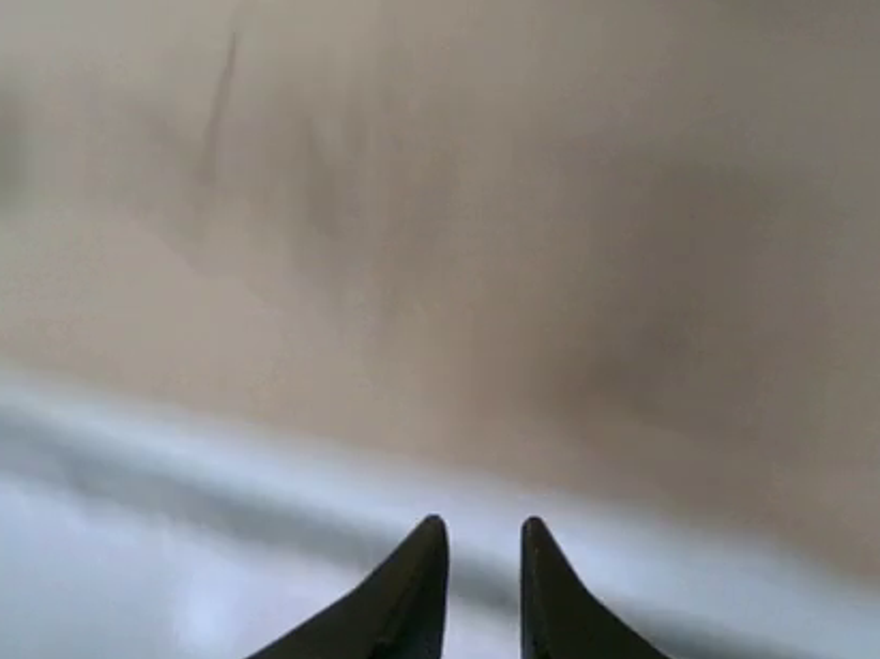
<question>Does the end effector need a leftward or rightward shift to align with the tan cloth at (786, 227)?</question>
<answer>right</answer>
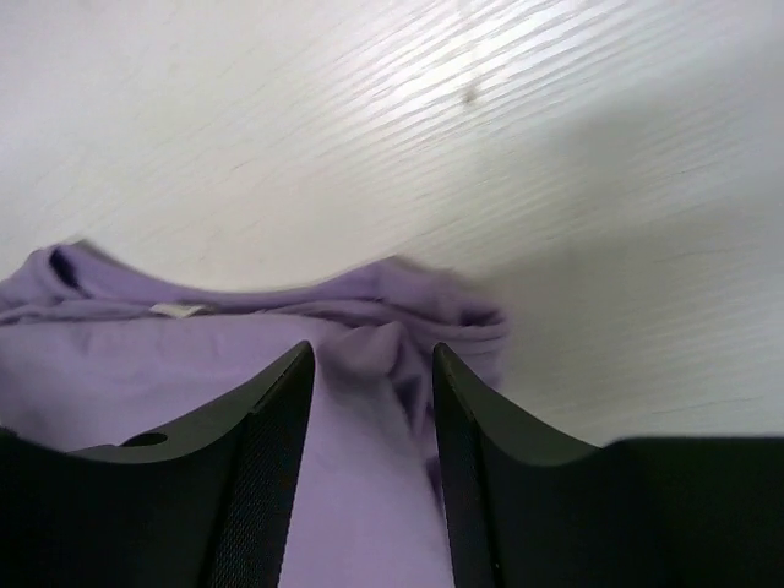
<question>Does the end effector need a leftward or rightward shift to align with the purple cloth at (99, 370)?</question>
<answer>left</answer>
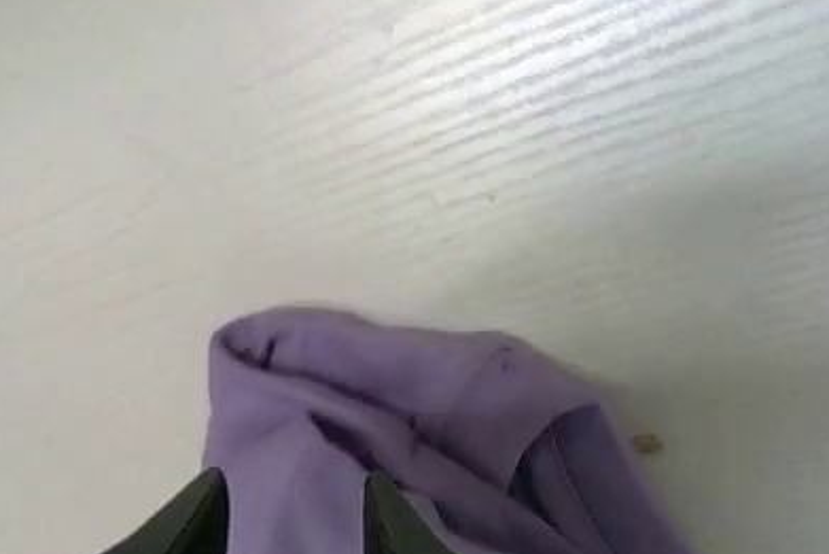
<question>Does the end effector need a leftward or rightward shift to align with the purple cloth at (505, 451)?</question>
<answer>right</answer>
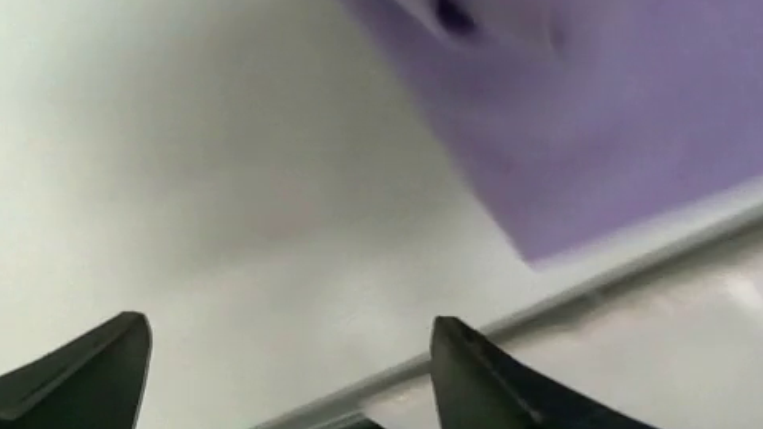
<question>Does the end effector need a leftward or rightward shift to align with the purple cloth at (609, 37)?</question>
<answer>right</answer>
